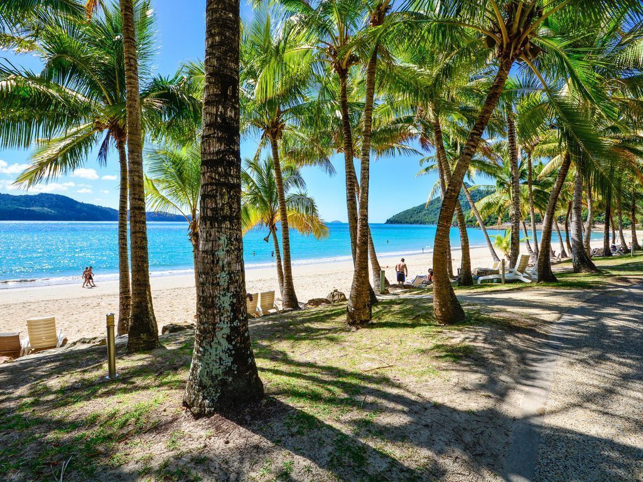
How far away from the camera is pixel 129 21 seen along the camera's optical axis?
530cm

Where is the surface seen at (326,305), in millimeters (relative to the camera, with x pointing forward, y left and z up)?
(9516, -141, -1950)

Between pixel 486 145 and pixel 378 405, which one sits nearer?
pixel 378 405

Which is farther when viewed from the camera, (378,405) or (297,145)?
(297,145)

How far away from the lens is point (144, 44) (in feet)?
25.8

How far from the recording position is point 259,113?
32.5ft

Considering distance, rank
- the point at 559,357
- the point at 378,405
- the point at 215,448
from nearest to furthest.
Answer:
the point at 215,448, the point at 378,405, the point at 559,357

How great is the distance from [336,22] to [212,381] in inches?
297

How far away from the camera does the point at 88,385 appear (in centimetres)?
397

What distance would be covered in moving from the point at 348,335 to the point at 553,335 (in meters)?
3.49

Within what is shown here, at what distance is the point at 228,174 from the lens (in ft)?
10.1

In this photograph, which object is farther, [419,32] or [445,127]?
[445,127]

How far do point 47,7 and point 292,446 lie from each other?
7.80m

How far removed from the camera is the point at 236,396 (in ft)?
10.2

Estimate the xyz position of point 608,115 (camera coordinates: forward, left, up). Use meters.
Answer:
(5.77, -5.22, 2.28)

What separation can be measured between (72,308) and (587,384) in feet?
61.9

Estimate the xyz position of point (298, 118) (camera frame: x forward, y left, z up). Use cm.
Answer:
(1085, 78, 420)

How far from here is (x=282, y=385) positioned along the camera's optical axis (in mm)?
3730

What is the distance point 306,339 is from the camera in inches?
231

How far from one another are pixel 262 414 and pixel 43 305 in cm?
1862

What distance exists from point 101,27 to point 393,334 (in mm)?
9116

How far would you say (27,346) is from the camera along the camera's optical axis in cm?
752

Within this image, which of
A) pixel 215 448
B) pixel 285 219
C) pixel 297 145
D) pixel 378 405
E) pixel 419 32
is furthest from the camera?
pixel 297 145
